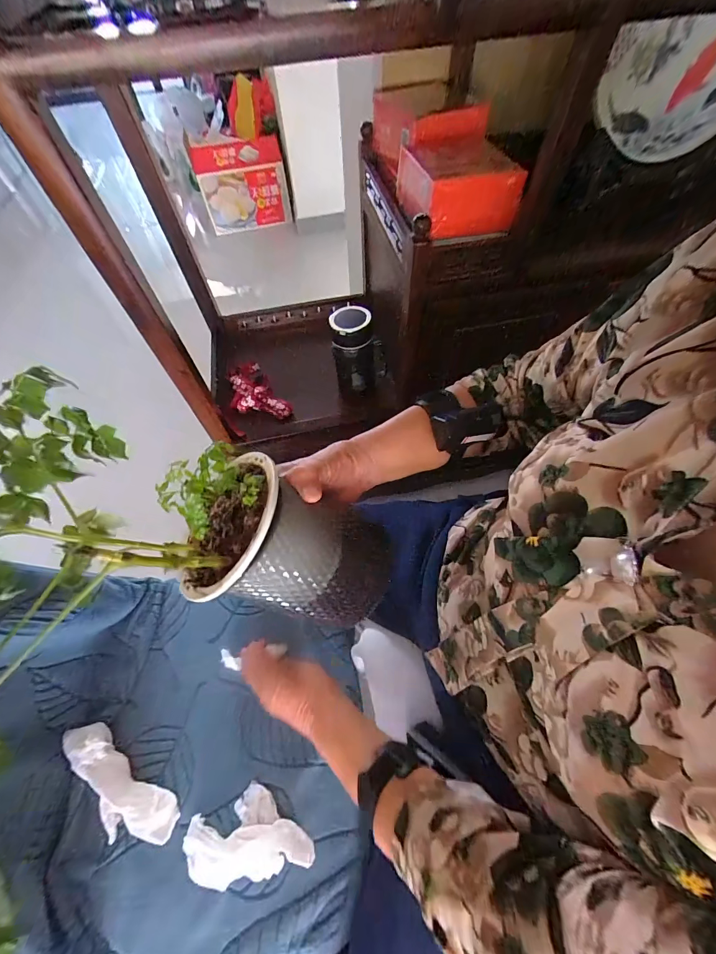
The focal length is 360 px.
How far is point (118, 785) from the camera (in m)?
0.391
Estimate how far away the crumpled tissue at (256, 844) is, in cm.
38.5
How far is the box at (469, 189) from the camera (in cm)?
49.7
